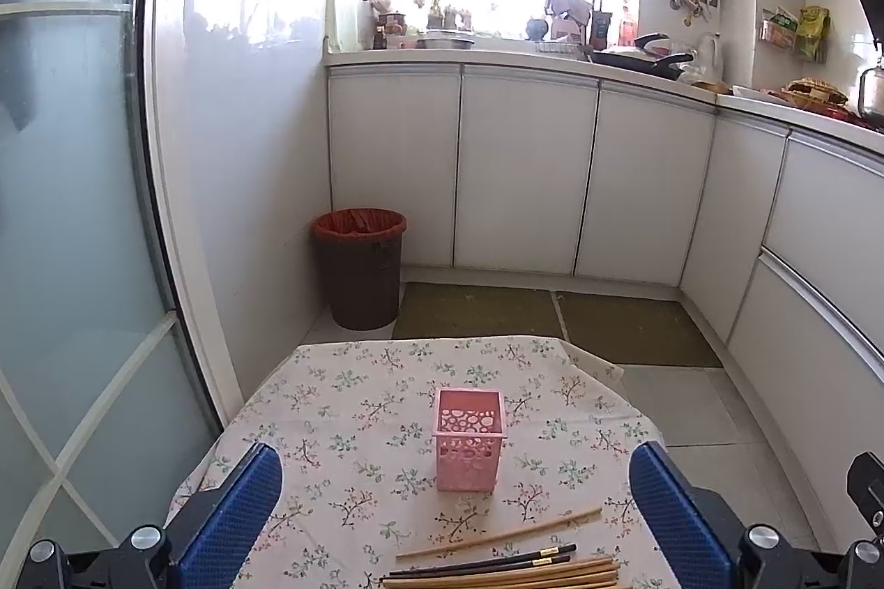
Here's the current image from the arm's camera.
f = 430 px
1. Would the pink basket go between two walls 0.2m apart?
yes
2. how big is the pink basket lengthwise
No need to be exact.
Probably 0.12m.
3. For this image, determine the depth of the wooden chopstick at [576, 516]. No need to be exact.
Looks like 0.45m.
